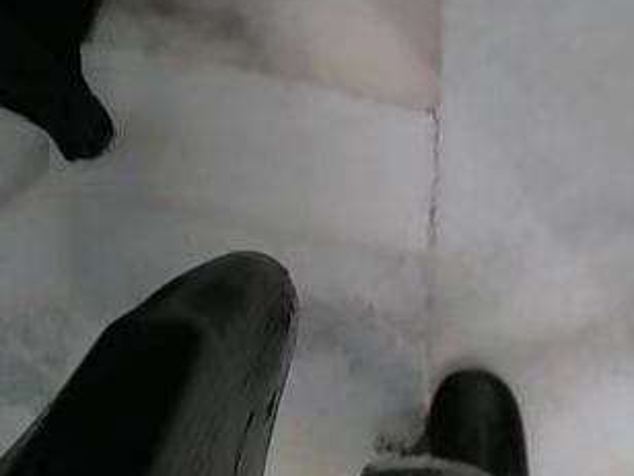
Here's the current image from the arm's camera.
| depth to point 260,301 | 9.3 centimetres |
| sensor-to-point 585,355 distance | 60.7 centimetres |
| less depth (point 145,380 vs point 5,229) | Point 145,380 |
| real distance point 585,355 to point 81,180 | 41.3 centimetres |
| sensor-to-point 385,388 distance | 63.0 centimetres |
| camera depth of point 5,258 | 68.6 centimetres |
| point 260,301 to point 145,380 straight line | 2.4 centimetres |
